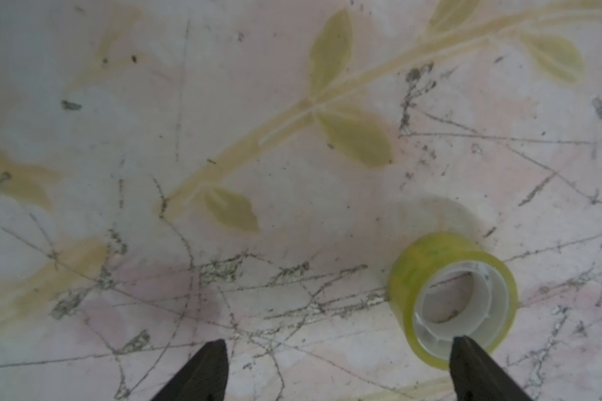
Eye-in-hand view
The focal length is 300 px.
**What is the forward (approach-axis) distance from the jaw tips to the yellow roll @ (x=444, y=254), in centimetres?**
About 2.0 cm along the axis.

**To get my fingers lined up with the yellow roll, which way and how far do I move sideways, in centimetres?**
It comes to 3.6 cm right.

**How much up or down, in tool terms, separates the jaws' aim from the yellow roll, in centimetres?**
Target offset 2.2 cm up.

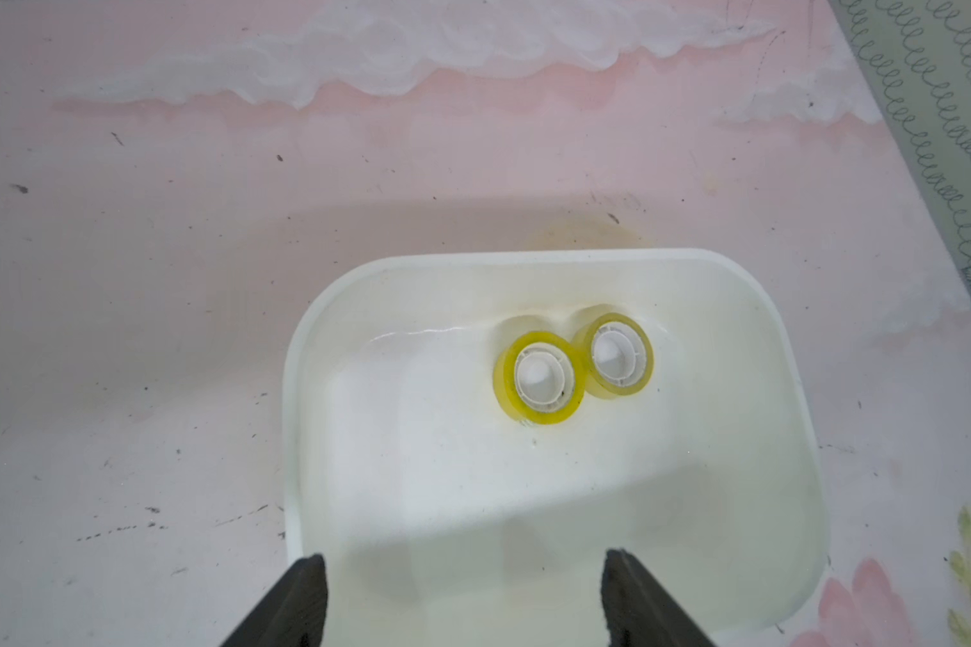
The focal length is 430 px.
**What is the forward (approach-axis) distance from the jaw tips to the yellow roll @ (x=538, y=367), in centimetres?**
About 15.3 cm along the axis.

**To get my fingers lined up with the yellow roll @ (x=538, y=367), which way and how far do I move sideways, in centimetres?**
It comes to 4.2 cm right.

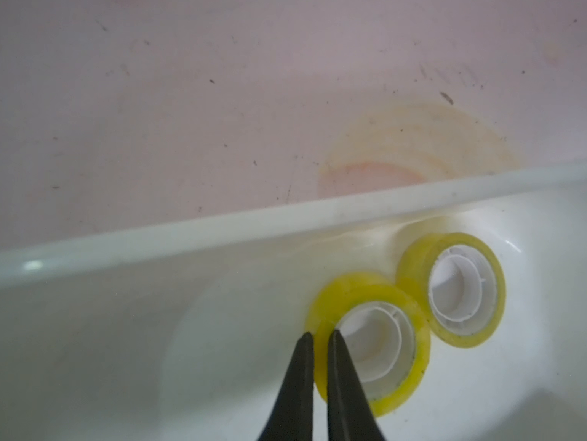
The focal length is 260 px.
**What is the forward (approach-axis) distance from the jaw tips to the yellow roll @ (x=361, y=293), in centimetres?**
About 1.4 cm along the axis.

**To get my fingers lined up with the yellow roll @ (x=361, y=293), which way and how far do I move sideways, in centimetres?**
It comes to 1.6 cm right.

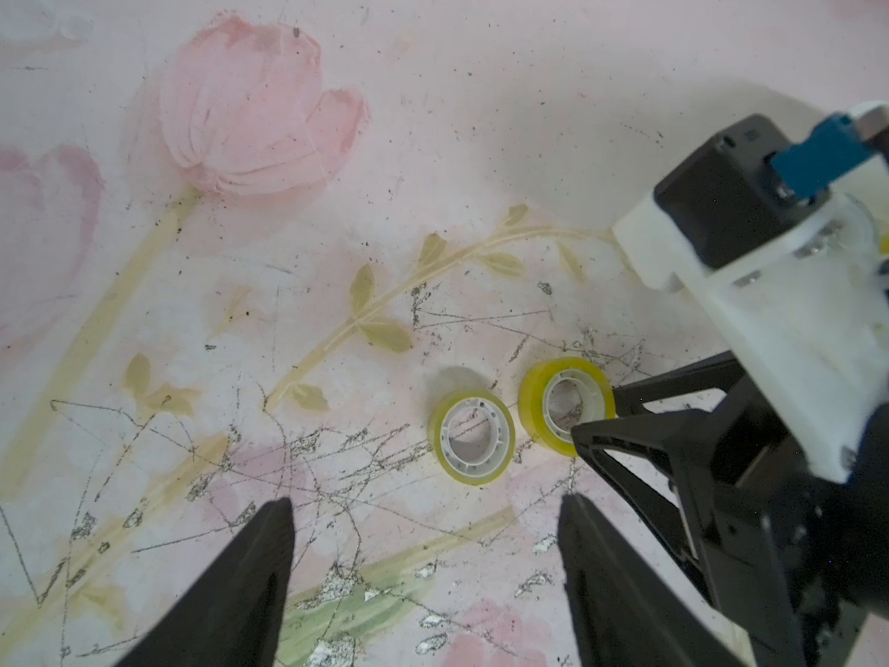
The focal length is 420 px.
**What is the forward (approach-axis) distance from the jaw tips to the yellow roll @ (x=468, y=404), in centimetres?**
About 10.1 cm along the axis.

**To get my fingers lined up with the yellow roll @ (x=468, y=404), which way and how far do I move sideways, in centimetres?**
It comes to 2.1 cm right.

